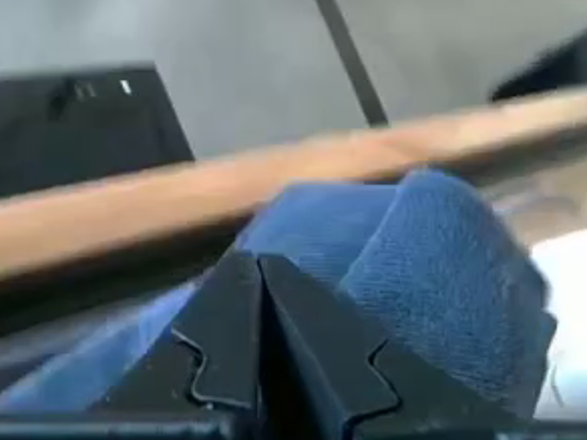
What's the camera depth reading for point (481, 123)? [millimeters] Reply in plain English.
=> Point (481, 123) sits 373 mm from the camera.
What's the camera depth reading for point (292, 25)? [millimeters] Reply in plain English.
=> Point (292, 25) sits 1467 mm from the camera.
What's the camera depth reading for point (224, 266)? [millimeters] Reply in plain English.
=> Point (224, 266) sits 99 mm from the camera.
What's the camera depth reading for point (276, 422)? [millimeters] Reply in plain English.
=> Point (276, 422) sits 88 mm from the camera.
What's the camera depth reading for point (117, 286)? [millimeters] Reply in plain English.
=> Point (117, 286) sits 227 mm from the camera.
